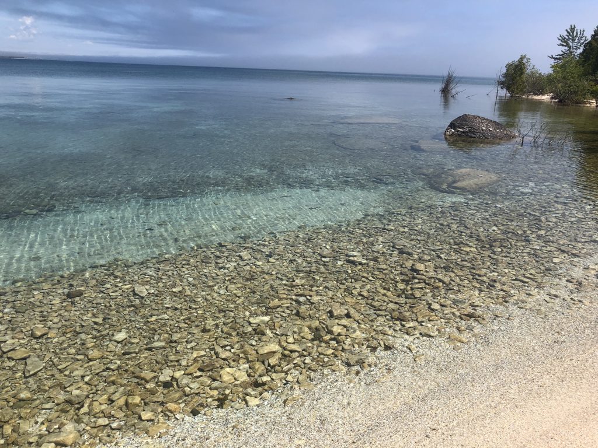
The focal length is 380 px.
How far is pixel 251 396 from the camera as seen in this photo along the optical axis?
4148 mm

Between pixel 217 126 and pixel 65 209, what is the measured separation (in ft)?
45.2

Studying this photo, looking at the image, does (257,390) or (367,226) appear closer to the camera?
(257,390)

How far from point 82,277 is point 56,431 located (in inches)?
135

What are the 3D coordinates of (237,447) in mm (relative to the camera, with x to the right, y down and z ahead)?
(-563, 2062, 3543)

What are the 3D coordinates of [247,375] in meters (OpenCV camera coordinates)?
(-0.60, 1.76, 4.46)

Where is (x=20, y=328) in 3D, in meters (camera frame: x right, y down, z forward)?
(-3.83, 1.43, 5.27)

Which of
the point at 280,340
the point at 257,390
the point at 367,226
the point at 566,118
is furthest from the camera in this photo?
the point at 566,118

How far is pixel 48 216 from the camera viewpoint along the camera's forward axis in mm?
9219

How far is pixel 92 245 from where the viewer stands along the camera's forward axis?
25.7 feet

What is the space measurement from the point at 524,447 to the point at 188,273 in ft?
17.4

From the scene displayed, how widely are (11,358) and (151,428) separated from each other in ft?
7.60

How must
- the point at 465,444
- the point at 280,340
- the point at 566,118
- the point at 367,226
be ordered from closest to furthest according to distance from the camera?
the point at 465,444 < the point at 280,340 < the point at 367,226 < the point at 566,118

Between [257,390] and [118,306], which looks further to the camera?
[118,306]

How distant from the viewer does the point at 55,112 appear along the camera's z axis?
960 inches

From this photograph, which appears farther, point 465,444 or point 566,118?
point 566,118

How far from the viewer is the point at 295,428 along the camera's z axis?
373 centimetres

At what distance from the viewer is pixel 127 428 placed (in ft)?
12.3

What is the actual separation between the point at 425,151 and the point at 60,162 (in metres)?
14.6

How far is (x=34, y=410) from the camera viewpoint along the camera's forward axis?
3963mm

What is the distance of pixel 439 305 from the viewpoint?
5.84 metres

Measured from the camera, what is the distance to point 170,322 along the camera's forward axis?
5.42 m

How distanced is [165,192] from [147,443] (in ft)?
27.7
